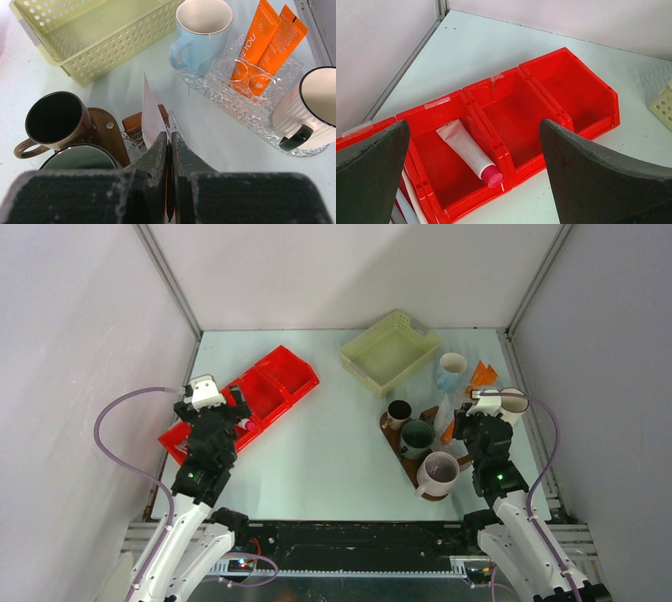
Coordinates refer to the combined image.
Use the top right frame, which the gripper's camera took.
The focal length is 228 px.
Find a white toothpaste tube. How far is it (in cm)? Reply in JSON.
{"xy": [469, 152], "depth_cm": 36.2}
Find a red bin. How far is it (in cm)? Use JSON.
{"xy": [567, 83], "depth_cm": 48.8}
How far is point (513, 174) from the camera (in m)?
0.35
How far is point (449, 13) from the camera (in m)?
0.66
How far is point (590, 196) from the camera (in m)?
0.08
